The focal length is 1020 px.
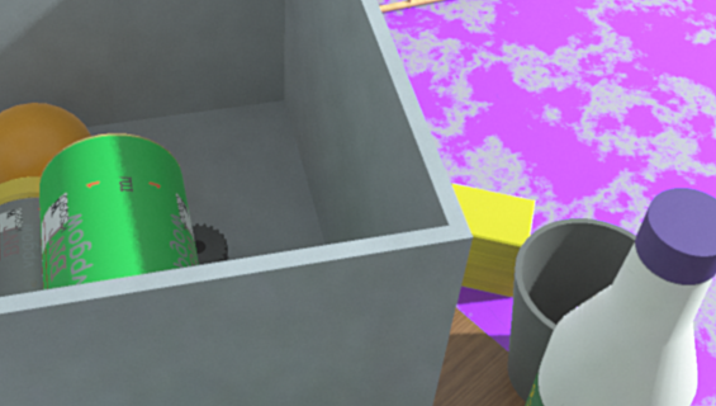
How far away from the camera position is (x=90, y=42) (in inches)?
24.49

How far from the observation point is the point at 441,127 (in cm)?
70.2

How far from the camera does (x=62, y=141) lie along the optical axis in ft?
1.90

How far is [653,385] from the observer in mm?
397

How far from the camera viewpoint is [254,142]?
676mm

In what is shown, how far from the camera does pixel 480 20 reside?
777 millimetres

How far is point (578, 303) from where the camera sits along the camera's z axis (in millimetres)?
575

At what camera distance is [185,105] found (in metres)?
0.68

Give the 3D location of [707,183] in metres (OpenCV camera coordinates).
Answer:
(0.230, -0.013, 0.684)

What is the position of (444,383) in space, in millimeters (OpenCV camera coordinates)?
(48, 100, 573)

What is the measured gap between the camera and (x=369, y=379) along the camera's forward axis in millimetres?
420

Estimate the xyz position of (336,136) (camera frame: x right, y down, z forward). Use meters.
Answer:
(-0.011, -0.035, 0.539)
